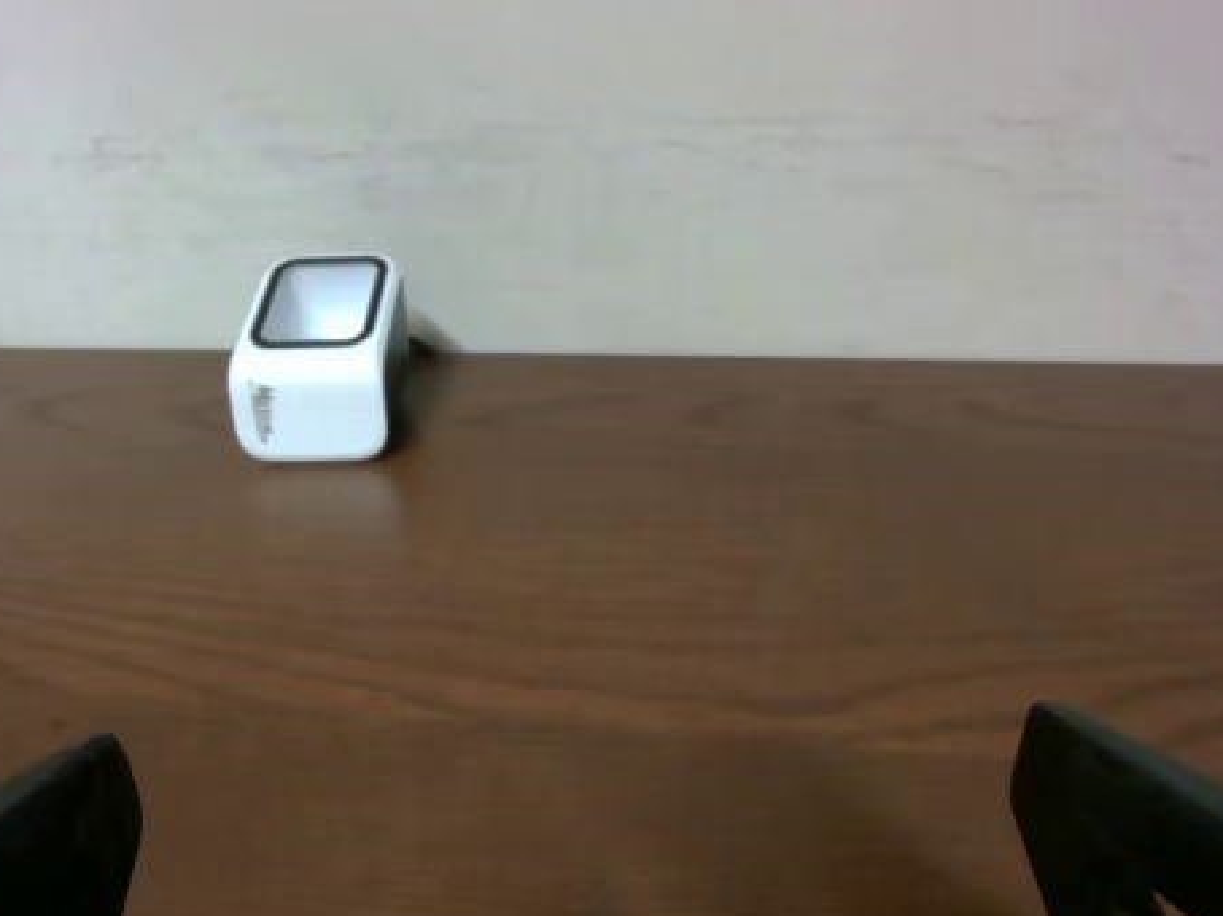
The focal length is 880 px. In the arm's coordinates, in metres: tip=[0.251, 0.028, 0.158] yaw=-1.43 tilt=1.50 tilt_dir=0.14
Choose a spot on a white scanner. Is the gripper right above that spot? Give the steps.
White scanner: pixel (321, 351)
Where the gripper would land: below the image
Offset right in the image ≈ -0.134 m
Offset up in the image ≈ 0.383 m
Image right, in the arm's axes = (cos(yaw), sin(yaw)) = (cos(-1.43), sin(-1.43)) = (0.140, -0.990)
Image up, in the arm's axes = (-sin(yaw), cos(yaw)) = (0.990, 0.140)
Move = offset right · image right + offset up · image up = -0.134 · (0.140, -0.990) + 0.383 · (0.990, 0.140) = (0.360, 0.186) m
Goal = tip + move = (0.251, 0.028) + (0.360, 0.186) = (0.611, 0.214) m
Length of the move = √(0.360² + 0.186²) = 0.405 m
Lined up (within 0.02 m)? 0.405 ≥ 0.02, so no
